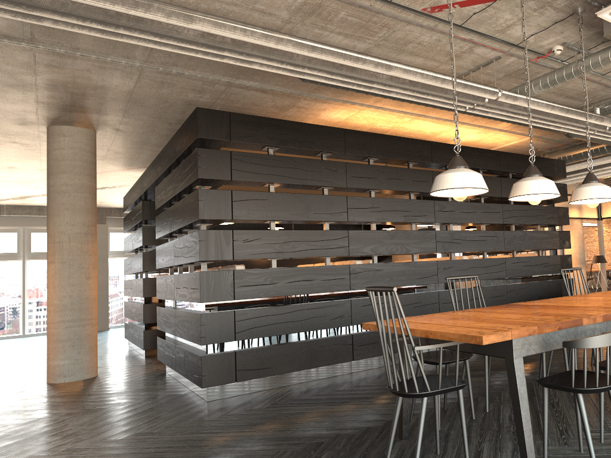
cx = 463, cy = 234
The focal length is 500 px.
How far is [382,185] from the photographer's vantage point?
5887mm

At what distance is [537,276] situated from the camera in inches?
298

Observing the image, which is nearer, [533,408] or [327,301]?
[533,408]

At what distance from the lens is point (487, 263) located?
686cm

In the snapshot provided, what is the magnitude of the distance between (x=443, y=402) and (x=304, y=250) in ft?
7.36

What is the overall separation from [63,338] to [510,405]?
5.50 m

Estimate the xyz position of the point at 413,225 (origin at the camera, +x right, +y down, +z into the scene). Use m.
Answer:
(-0.62, -0.10, 6.27)

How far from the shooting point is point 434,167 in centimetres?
670

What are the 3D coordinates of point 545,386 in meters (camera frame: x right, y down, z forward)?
(0.44, 0.82, 2.67)

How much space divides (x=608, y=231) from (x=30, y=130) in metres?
16.3

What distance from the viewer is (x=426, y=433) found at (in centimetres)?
336

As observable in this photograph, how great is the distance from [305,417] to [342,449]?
875 millimetres

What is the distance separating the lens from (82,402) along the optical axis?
4801 millimetres

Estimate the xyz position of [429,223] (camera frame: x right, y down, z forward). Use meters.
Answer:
(-0.44, -0.13, 6.44)

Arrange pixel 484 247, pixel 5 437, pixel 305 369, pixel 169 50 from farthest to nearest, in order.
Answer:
1. pixel 484 247
2. pixel 305 369
3. pixel 5 437
4. pixel 169 50

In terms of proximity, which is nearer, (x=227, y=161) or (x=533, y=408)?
(x=533, y=408)

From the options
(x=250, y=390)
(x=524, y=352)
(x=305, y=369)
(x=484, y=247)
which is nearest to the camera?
(x=524, y=352)

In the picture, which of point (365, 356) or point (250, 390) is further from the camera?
point (365, 356)

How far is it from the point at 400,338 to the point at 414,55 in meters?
2.85

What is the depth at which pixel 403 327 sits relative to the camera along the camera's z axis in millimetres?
2786

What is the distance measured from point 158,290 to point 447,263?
3684 mm

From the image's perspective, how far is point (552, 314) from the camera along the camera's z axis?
3.03m

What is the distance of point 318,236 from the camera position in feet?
17.5
